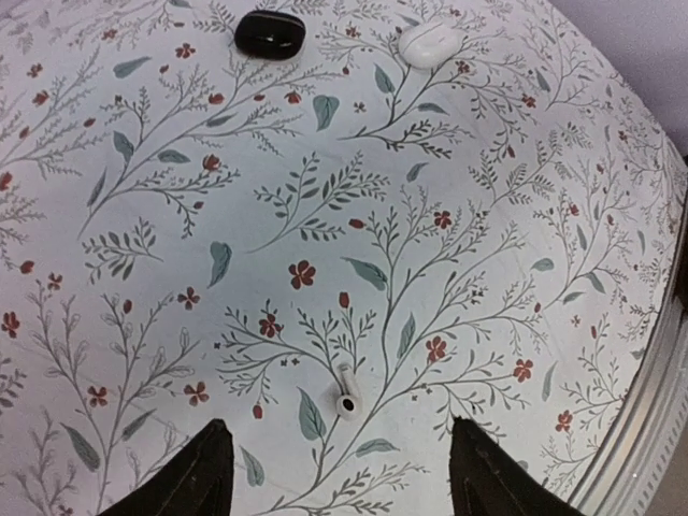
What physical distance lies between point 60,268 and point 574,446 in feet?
1.279

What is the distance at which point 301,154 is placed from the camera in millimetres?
237

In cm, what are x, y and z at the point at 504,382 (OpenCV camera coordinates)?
(11.3, 8.9, 22.5)

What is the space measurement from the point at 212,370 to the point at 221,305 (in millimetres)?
37

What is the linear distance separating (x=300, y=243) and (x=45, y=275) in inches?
6.62

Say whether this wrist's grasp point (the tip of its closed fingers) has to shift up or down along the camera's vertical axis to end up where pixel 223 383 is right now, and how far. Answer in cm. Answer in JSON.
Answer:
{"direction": "down", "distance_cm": 2.1}

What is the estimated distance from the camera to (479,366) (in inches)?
8.82

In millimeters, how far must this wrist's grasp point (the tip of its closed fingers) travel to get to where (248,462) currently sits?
121

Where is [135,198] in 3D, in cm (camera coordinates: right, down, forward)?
(-12.9, -3.5, 20.6)

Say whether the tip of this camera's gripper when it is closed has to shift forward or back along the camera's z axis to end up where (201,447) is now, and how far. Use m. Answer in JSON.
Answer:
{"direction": "back", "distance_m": 0.018}

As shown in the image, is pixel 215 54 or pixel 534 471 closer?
pixel 534 471

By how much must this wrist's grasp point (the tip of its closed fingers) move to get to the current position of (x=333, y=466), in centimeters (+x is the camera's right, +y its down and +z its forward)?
(-0.4, 7.2, 9.6)

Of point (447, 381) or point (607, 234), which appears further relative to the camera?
point (607, 234)

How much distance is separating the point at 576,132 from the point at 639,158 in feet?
0.406

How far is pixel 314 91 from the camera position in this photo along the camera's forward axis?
0.833ft

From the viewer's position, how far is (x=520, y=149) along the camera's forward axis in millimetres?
284

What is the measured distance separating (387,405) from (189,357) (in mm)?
119

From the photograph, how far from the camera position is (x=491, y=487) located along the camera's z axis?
63 millimetres

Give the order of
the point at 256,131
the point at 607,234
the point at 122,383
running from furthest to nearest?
the point at 607,234
the point at 256,131
the point at 122,383

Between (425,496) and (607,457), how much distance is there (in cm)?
18.3

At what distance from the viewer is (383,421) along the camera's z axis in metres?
0.202

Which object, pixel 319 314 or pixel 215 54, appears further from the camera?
pixel 215 54

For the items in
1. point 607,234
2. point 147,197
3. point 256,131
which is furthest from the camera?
point 607,234

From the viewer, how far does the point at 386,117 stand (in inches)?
10.25

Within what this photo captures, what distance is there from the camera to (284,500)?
178mm

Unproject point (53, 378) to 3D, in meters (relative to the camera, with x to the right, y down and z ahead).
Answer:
(-0.173, 0.076, 0.165)

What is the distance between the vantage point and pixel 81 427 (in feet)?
0.533
